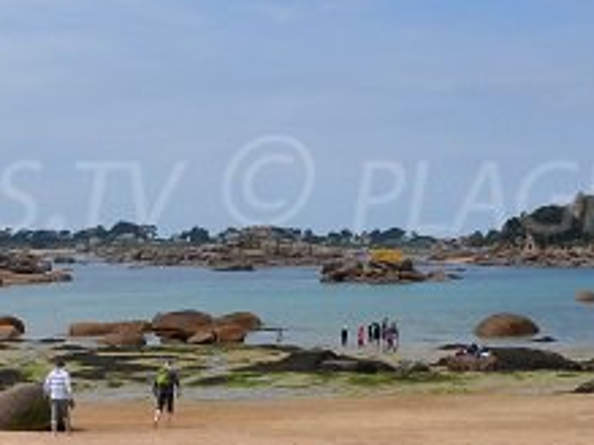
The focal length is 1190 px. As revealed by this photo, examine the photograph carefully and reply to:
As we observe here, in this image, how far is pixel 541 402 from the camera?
3198 cm

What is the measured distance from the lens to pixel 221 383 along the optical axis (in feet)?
127

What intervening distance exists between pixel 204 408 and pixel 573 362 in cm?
1635

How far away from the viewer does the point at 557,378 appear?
127ft

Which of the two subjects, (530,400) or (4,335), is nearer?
(530,400)

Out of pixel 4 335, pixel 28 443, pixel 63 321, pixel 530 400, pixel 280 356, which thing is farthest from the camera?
pixel 63 321

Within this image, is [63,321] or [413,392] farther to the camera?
[63,321]

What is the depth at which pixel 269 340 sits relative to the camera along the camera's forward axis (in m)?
57.7

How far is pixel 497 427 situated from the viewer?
27.0 meters

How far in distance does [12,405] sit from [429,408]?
435 inches

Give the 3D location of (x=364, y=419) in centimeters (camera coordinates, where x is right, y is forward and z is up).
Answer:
(168, 2917, -487)

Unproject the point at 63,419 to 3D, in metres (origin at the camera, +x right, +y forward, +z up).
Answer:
(-5.12, 26.26, -4.34)

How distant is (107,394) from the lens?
36128 millimetres

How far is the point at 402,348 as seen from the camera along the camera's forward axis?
5275cm

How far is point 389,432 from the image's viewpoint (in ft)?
86.7

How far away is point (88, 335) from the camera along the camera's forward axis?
190ft

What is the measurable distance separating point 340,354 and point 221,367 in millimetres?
5572

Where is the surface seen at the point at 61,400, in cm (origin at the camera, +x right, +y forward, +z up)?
(-511, 2596, -388)

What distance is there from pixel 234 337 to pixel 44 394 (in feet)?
91.2

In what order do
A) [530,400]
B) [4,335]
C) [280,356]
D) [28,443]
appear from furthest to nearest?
[4,335], [280,356], [530,400], [28,443]

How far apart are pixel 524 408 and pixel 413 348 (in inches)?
865

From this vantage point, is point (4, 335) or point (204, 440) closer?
point (204, 440)

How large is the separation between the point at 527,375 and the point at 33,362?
18.3m
